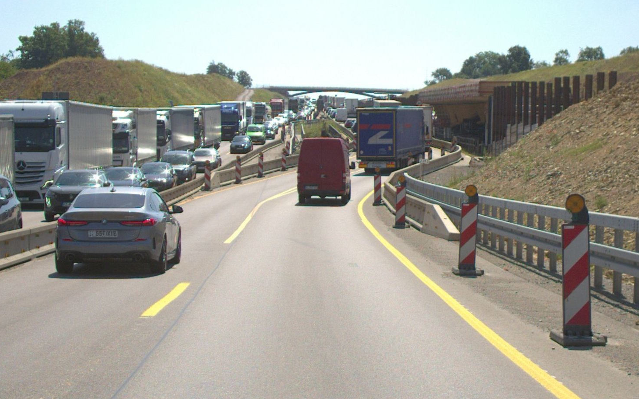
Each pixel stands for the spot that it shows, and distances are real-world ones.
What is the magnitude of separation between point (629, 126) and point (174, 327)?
41.3m

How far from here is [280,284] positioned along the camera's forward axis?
22.7 meters

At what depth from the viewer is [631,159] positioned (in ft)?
158

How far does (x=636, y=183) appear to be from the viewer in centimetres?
4405

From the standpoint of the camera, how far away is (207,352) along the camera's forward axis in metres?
13.8

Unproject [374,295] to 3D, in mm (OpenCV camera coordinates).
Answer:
(752, 1318, 20483)

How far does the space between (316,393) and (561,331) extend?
5.80 meters

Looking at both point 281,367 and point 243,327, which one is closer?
point 281,367

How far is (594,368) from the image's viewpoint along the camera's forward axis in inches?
519

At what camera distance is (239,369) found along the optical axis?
1282 centimetres

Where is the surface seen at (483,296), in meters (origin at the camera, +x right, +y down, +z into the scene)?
(2.29, 1.34, 20.76)

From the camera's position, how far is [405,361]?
44.0 feet

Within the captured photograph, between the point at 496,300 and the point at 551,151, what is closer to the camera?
the point at 496,300

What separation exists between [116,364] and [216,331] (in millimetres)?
2865

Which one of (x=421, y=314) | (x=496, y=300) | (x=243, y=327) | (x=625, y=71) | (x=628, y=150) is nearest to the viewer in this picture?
(x=243, y=327)

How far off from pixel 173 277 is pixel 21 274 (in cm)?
256

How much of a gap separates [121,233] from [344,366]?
1067 centimetres

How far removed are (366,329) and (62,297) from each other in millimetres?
5222

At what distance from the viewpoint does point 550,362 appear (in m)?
13.5

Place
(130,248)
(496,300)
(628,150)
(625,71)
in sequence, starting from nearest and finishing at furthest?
(496,300)
(130,248)
(628,150)
(625,71)

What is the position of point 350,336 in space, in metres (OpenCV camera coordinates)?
(0.32, 1.40, 15.43)

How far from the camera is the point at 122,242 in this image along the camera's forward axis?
22.9 metres

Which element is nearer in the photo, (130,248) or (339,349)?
(339,349)
